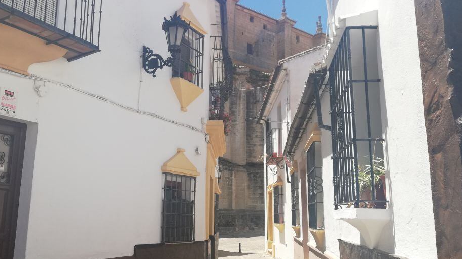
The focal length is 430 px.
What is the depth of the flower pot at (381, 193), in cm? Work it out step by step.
Edge pixels: (381, 174), (381, 208)
True size ≈ 29.1 cm
Apparent size = 208 − 174 = 34 px
Depth = focal length × true size / apparent size = 430 × 29.1 / 34 = 368.0 cm
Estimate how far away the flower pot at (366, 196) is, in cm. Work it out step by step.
Edge pixels: (367, 186), (367, 208)
True size ≈ 18.9 cm
Apparent size = 208 − 186 = 22 px
Depth = focal length × true size / apparent size = 430 × 18.9 / 22 = 369.4 cm
